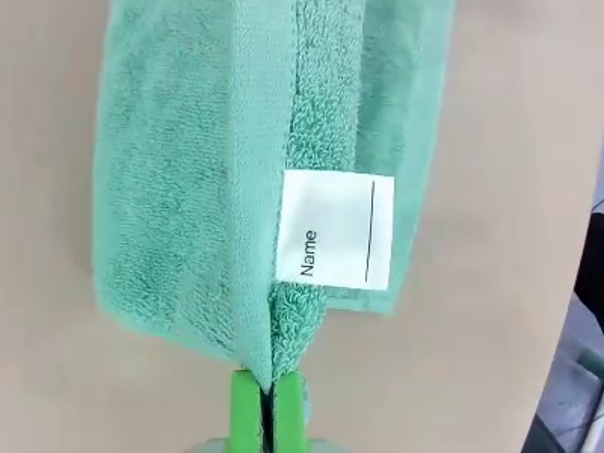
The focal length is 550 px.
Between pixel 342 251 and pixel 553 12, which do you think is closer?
pixel 342 251

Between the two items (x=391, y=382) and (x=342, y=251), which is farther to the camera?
(x=391, y=382)

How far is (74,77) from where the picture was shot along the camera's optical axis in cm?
24.0

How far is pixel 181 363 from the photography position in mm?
285

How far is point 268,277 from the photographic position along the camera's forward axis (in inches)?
5.45

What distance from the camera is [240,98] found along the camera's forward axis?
0.134 meters

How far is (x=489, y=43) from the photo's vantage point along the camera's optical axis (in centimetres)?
29.2

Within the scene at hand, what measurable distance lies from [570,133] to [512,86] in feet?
0.179

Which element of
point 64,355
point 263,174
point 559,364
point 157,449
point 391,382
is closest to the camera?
point 263,174

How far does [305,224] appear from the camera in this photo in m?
0.140

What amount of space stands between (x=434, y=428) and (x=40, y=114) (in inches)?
11.91

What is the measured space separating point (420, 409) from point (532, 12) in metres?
0.256

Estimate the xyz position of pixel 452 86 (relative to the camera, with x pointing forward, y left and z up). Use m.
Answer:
(0.291, -0.084, 0.078)

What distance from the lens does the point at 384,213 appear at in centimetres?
14.1

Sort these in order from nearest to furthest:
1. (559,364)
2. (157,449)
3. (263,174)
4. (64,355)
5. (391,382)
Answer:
1. (263,174)
2. (64,355)
3. (157,449)
4. (391,382)
5. (559,364)

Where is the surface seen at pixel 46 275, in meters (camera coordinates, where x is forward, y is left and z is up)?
(0.256, 0.129, -0.023)

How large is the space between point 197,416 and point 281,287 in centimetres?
18.6

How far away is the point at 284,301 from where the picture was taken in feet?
0.465

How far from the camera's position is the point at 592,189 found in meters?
0.334

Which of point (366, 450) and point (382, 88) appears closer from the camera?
point (382, 88)

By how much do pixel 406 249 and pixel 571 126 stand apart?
14.0 centimetres

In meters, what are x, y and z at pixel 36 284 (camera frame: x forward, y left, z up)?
(0.256, 0.135, -0.028)

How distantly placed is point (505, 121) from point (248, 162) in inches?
8.61
